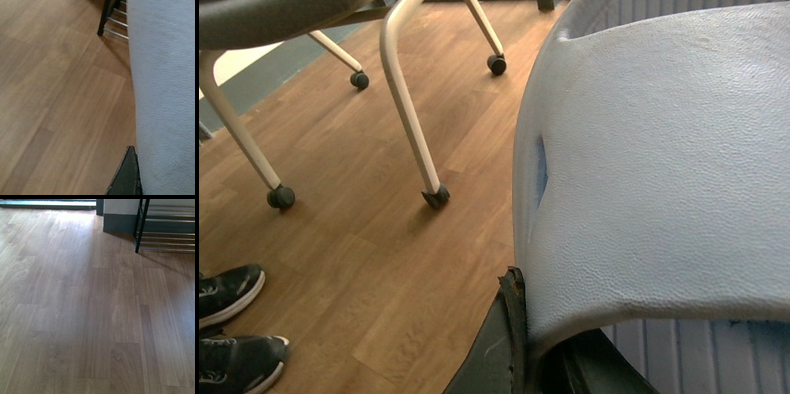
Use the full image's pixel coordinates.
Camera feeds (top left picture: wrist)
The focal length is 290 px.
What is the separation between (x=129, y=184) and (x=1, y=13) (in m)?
0.925

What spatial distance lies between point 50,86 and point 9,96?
0.334ft

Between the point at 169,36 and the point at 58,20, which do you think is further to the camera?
the point at 58,20

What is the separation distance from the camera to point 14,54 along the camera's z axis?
80.6cm

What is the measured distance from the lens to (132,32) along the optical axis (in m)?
0.087

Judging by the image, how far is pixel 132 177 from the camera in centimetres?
7.3

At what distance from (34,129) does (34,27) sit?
35.4cm

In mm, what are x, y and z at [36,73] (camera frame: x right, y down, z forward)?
(-157, -61, 775)

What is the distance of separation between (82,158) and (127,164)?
58.3 centimetres

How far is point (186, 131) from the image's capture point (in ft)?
0.220

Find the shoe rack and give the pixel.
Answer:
(117, 5)

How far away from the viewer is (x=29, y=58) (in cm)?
80.6

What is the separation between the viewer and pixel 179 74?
72 mm

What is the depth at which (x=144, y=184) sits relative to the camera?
7.0 cm

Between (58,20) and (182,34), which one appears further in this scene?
(58,20)

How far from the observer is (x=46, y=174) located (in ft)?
2.007

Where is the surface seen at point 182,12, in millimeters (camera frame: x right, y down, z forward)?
(23, -23, 78)

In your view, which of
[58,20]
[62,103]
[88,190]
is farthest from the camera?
[58,20]
